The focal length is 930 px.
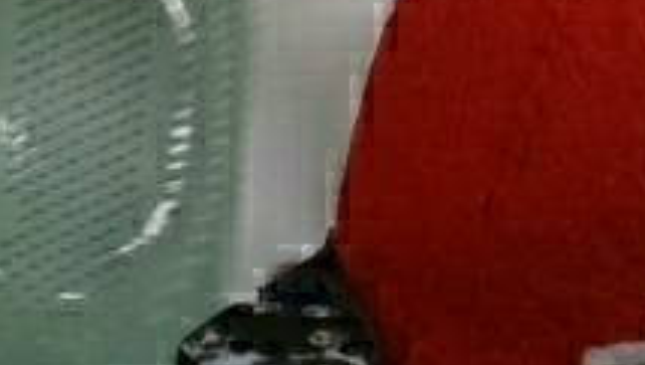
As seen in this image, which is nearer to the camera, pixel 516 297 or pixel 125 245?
pixel 516 297

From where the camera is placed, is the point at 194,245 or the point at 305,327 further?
the point at 194,245

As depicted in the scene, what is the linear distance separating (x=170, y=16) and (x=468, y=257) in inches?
11.20

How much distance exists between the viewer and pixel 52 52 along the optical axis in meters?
0.392

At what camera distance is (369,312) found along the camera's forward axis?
140mm

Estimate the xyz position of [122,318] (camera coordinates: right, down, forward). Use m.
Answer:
(-0.084, 0.056, 0.396)

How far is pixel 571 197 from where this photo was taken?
0.430 feet

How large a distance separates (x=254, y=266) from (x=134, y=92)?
3.55 inches

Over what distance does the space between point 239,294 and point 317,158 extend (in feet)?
0.216

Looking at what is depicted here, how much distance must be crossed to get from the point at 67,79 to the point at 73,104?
0.035ft

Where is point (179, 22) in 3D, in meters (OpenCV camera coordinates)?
(-0.062, -0.068, 0.394)

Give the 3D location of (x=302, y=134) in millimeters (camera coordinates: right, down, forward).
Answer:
(-9, -21, 396)

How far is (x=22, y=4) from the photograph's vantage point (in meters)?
0.390

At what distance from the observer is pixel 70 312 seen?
0.395 meters

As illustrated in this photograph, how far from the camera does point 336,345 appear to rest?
0.400ft

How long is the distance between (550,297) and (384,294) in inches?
0.95

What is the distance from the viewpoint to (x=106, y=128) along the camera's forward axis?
0.394 meters

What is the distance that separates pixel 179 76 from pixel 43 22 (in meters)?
0.061

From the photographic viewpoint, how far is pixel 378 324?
14.1 centimetres

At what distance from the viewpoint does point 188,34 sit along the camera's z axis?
0.395 metres
